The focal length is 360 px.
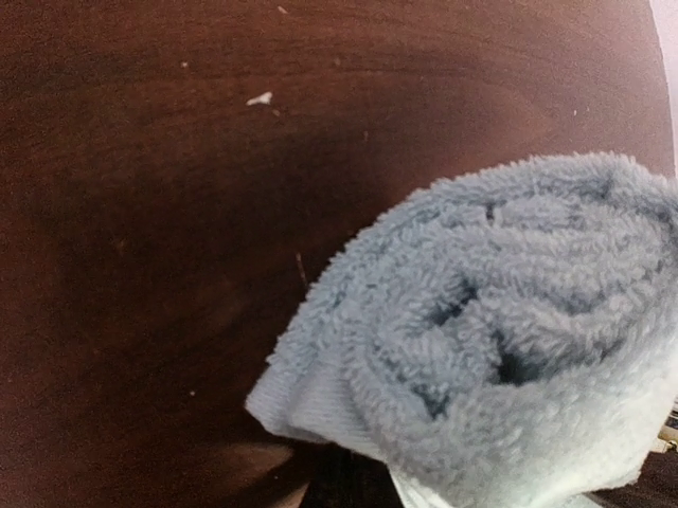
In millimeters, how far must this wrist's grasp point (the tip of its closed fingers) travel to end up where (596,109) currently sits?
218

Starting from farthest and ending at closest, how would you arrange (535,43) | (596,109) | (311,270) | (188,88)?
(596,109), (535,43), (311,270), (188,88)

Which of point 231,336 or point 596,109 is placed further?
point 596,109

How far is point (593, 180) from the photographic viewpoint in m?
0.062

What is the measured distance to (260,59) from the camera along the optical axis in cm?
6.7

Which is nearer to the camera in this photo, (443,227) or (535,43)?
(443,227)

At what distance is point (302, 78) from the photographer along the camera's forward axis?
0.072m

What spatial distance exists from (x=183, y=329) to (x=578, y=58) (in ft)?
0.723

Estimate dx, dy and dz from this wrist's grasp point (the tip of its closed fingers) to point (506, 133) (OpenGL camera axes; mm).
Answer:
(56, 100, -21)

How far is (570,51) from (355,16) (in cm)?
14.1

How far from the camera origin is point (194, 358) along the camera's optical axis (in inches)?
2.74

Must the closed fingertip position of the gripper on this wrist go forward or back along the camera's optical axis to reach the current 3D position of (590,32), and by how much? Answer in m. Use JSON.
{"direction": "forward", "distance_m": 0.064}

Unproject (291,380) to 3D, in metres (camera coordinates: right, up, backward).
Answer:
(-0.012, -0.026, -0.076)

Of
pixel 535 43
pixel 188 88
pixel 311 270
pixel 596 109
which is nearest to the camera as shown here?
pixel 188 88

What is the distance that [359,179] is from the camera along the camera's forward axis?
0.278 ft

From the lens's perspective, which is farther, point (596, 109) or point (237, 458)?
point (596, 109)

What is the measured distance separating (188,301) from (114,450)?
40mm

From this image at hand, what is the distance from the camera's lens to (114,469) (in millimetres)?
61

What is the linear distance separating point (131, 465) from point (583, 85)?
248 millimetres

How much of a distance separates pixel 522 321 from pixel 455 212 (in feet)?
0.099

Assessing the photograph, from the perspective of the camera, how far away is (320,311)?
0.260ft

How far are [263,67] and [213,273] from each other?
0.149ft

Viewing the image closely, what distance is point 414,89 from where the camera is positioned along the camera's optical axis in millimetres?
89

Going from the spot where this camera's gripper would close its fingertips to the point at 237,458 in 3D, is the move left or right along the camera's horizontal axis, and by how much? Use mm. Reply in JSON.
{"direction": "left", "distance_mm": 29}

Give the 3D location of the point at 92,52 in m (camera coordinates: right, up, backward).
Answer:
(-0.049, 0.041, -0.048)

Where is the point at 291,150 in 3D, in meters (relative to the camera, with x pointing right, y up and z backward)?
(-0.012, 0.025, -0.074)

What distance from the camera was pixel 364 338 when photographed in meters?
0.072
